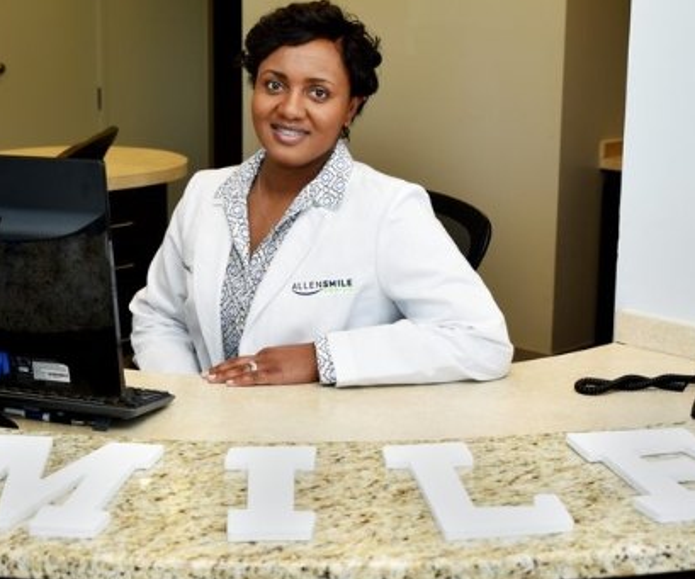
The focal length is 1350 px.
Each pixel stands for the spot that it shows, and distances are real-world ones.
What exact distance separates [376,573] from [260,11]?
14.8 ft

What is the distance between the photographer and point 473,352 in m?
2.30

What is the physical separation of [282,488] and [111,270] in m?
0.58

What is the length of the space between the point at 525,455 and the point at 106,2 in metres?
6.31

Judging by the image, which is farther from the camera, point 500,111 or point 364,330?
point 500,111

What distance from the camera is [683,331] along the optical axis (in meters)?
2.60

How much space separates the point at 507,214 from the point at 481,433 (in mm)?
2863

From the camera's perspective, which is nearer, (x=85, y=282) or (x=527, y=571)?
(x=527, y=571)

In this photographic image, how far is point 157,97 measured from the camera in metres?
7.67

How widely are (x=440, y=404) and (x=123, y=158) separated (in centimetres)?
283

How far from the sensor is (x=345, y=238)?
97.7 inches

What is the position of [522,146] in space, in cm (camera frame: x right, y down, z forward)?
(61, -50, 474)

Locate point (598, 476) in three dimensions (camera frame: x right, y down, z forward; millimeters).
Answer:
(253, 188, 1378)

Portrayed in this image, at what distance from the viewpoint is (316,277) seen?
248 cm

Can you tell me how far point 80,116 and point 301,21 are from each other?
16.1 ft

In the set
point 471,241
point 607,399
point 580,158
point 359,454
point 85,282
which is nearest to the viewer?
point 359,454

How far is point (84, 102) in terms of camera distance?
288 inches

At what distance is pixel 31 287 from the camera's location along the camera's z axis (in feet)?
5.98

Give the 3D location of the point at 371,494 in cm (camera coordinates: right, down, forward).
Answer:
(2, 20, 131)

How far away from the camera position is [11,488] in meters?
1.30

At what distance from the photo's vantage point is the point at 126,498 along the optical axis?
130cm

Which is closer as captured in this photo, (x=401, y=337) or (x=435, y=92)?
(x=401, y=337)

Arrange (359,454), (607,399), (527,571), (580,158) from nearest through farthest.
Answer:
1. (527,571)
2. (359,454)
3. (607,399)
4. (580,158)
